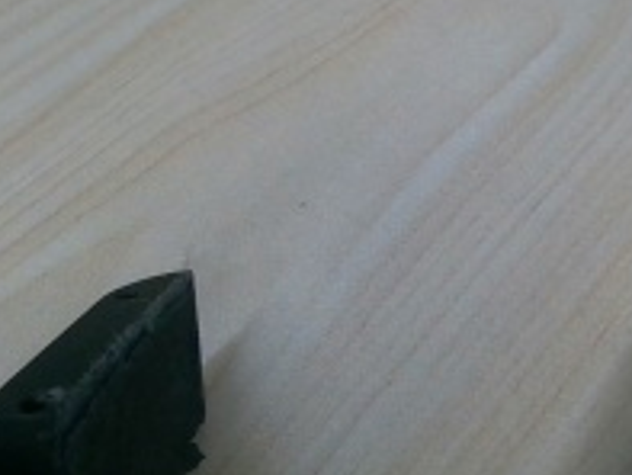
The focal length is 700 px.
farthest of the spot at pixel (155, 380) and the spot at pixel (91, 258) = the spot at pixel (91, 258)
range the spot at pixel (367, 245) to the spot at pixel (62, 402) = 6.1 centimeters
closest between the spot at pixel (566, 56) and the spot at pixel (556, 377) = the spot at pixel (556, 377)
camera-nearest of the spot at pixel (585, 306) and the spot at pixel (62, 402) = the spot at pixel (62, 402)
camera depth of the spot at pixel (367, 245) = 11.4 centimeters
the spot at pixel (585, 306)–the spot at pixel (91, 258) distance = 8.0 centimeters
